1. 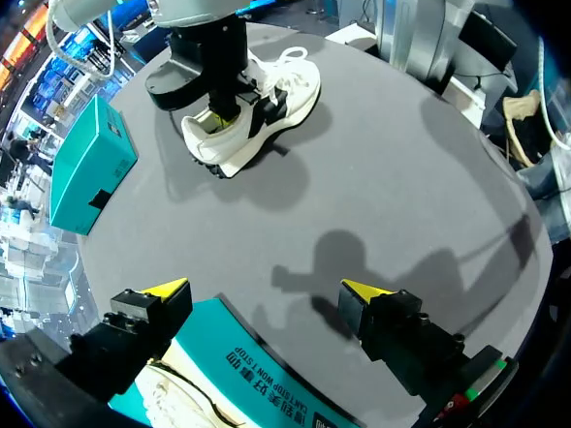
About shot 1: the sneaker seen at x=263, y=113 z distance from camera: 11.3 in
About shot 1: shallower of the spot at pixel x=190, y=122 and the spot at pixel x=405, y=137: the spot at pixel x=190, y=122
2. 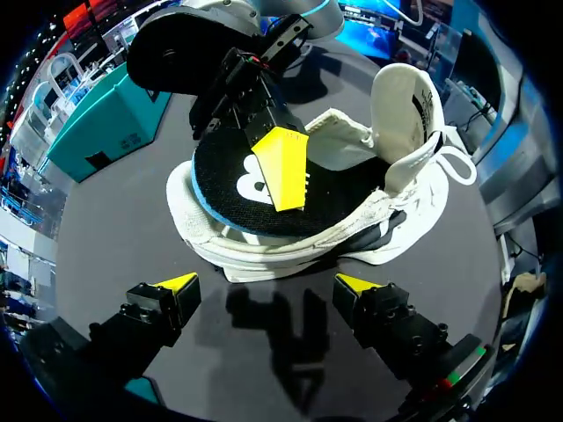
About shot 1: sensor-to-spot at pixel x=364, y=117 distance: 13.0 in
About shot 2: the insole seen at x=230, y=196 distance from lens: 3.3 in
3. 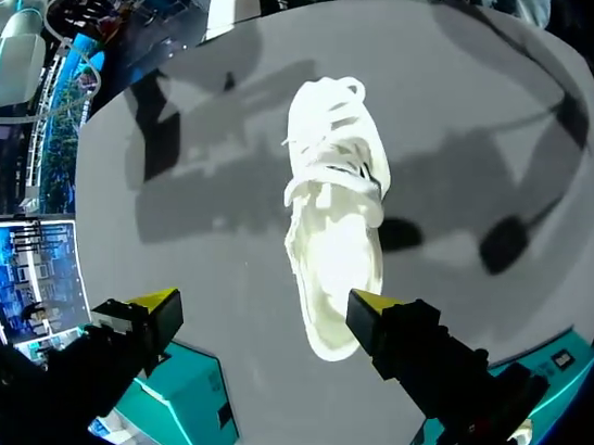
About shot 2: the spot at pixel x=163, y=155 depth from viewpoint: 10.4 in
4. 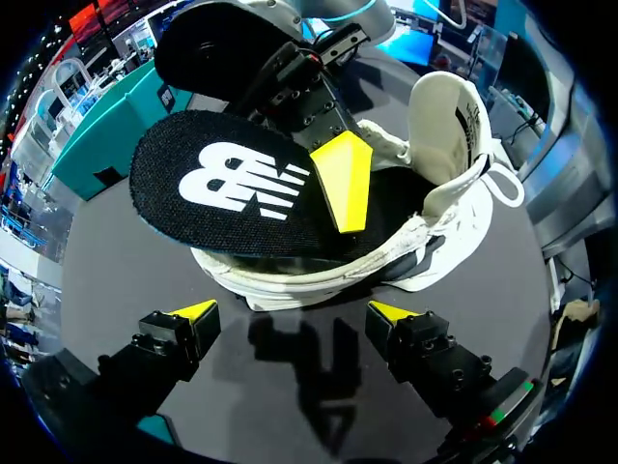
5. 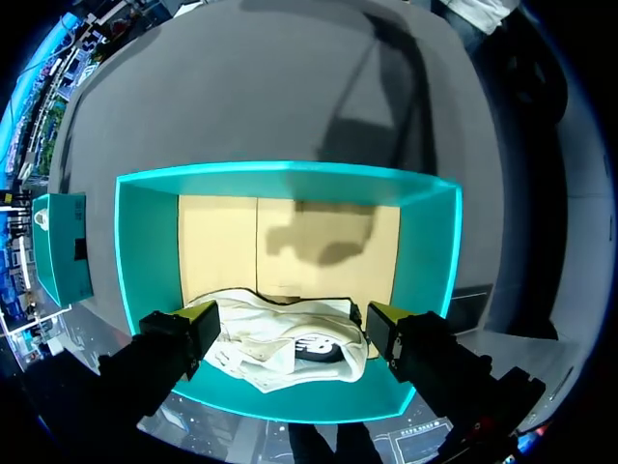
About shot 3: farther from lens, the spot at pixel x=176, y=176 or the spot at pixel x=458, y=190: the spot at pixel x=176, y=176
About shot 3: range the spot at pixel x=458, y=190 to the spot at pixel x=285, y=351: 12.9 in
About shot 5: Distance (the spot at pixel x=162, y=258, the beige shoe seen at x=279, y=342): 8.5 in
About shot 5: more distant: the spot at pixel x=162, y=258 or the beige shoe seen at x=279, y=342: the spot at pixel x=162, y=258
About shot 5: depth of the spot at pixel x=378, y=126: 11.1 in
